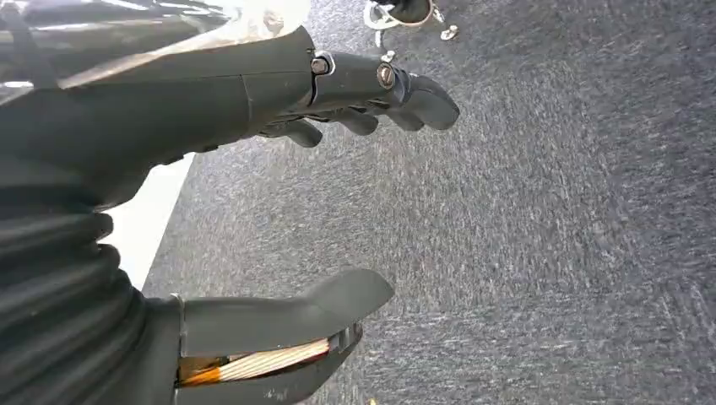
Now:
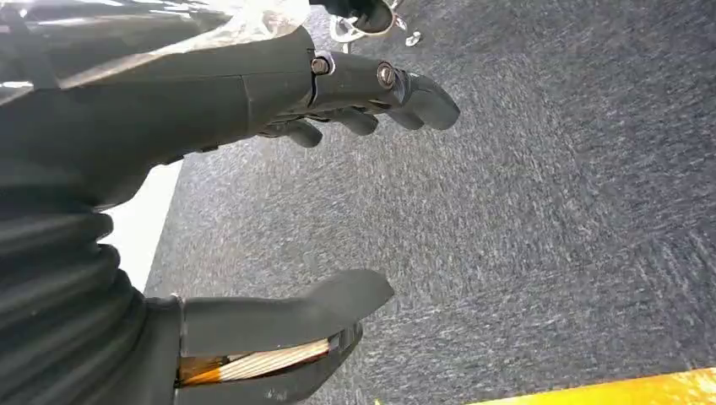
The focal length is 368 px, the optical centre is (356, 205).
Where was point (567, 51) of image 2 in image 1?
[612, 64]
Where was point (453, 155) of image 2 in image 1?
[478, 160]
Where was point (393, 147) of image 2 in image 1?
[416, 144]
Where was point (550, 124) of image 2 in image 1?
[584, 140]
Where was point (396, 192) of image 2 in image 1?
[414, 191]
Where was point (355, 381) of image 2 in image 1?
[354, 378]
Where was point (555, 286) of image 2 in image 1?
[569, 311]
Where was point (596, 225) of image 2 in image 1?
[621, 253]
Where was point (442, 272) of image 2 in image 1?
[453, 279]
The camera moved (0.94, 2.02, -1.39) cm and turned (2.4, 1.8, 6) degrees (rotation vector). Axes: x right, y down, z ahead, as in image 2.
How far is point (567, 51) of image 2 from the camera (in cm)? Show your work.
Same point in image 1: (612, 64)
Lens distortion: small
Corrected for the turn = (612, 64) rotated by (-2.4, -1.8, -6) degrees = (577, 60)
Parallax in x = 577 - 567 = 10 px
Pixels from centre = 577 - 356 = 221 px
Depth = (focal length · move right - pixels from centre · move ahead) / parallax = (368 · 0.94 - 221 · (-1.39)) / 10 = (345.92 - (-307.19)) / 10 = 653.11 / 10 = 65.3 cm
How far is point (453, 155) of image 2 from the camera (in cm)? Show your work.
Same point in image 1: (478, 160)
Lens distortion: small
Corrected for the turn = (478, 160) rotated by (-2.4, -1.8, -6) degrees = (460, 164)
Parallax in y = 164 - 155 = 9 px, too small to triangulate
Depth by eye ≈ 72.4 cm
